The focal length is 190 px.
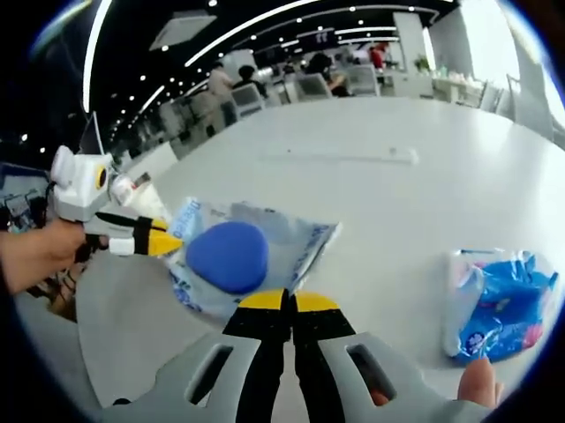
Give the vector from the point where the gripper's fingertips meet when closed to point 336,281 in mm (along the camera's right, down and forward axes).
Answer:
(31, 6, 15)

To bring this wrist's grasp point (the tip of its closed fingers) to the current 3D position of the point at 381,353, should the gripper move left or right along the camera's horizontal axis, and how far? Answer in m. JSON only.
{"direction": "right", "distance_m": 0.023}

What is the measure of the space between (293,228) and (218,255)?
7.8cm

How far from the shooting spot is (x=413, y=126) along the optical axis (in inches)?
13.10

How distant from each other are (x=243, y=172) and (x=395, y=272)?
312 mm

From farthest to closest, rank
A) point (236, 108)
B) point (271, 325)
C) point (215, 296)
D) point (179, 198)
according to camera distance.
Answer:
point (236, 108) → point (179, 198) → point (215, 296) → point (271, 325)

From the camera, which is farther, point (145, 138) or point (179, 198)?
point (145, 138)

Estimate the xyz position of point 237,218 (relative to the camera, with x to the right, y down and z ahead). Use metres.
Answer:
(-0.056, 0.012, 0.213)

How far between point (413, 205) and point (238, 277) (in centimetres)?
19.4

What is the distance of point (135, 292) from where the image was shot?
184mm

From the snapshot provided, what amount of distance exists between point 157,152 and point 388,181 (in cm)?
202.9

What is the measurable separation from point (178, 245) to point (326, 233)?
0.17 metres

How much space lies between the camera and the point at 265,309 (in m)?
0.08

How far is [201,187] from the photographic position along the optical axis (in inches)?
14.45

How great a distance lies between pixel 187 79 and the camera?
347.7cm

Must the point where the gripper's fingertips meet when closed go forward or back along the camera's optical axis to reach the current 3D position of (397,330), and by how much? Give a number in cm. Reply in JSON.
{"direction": "back", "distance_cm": 3.3}

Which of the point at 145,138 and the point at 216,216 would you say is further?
the point at 145,138

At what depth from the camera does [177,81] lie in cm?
341.8

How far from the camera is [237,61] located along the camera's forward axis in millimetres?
3485

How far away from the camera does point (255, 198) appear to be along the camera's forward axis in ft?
0.89

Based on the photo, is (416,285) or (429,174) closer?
(416,285)

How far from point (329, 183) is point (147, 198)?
28.3cm

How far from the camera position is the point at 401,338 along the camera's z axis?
88mm

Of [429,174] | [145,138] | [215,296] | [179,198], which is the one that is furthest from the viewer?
[145,138]

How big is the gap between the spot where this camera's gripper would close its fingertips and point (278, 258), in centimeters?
3.7

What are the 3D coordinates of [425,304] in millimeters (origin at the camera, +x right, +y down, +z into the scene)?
(106, 74, 99)

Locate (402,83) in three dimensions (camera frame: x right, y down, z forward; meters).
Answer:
(1.623, -1.750, 1.811)
